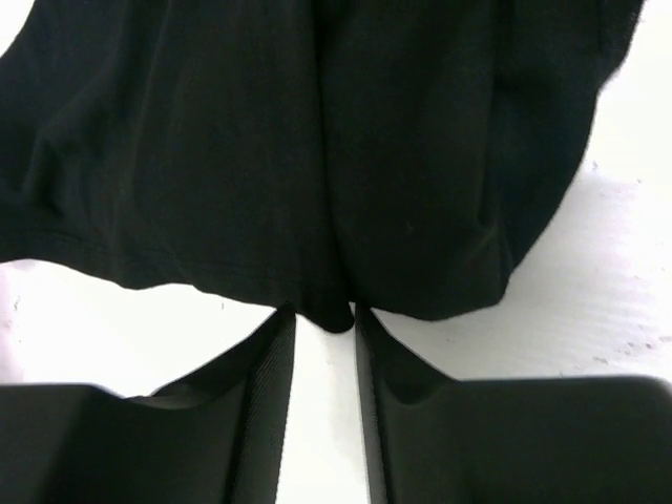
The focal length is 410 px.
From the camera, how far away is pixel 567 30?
9.8 centimetres

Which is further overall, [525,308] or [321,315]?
[321,315]

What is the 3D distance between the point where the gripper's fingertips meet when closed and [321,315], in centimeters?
1.0

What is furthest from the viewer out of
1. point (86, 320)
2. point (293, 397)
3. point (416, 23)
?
point (86, 320)

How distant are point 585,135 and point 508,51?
0.029 m

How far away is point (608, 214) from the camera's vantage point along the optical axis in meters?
0.111

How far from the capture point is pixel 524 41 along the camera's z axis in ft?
0.335

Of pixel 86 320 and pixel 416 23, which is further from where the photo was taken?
pixel 86 320

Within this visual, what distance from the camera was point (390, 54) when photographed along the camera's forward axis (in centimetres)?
11.7

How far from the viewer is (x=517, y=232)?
0.385 ft

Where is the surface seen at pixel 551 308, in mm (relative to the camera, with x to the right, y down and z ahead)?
(64, 16, 123)

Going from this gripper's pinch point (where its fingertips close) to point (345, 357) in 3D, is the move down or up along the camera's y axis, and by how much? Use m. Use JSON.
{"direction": "down", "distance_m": 0.022}

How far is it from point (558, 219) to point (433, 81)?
0.053 m

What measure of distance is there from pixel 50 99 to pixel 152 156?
10.8 cm

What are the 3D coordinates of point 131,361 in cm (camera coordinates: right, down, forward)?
(-13.4, 6.9, 26.6)

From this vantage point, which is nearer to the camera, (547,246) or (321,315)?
(547,246)

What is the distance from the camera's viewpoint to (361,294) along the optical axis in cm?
14.6

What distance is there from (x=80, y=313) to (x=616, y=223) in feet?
1.059

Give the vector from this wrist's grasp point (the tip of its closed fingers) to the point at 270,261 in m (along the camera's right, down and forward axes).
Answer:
(-0.021, -0.017, 0.013)

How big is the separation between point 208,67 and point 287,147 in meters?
0.045

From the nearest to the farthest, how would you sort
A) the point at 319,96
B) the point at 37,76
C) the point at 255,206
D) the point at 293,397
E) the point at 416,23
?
the point at 416,23 < the point at 319,96 < the point at 255,206 < the point at 293,397 < the point at 37,76

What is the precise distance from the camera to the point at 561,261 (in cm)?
11.9

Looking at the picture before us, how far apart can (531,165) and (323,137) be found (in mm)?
64

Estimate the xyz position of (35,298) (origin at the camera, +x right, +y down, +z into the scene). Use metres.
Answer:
(-0.248, 0.035, 0.335)

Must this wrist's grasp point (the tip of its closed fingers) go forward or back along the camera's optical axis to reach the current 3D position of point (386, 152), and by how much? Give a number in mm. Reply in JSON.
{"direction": "back", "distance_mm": 24}

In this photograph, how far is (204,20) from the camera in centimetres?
14.9

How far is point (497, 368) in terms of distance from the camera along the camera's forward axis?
0.136 meters
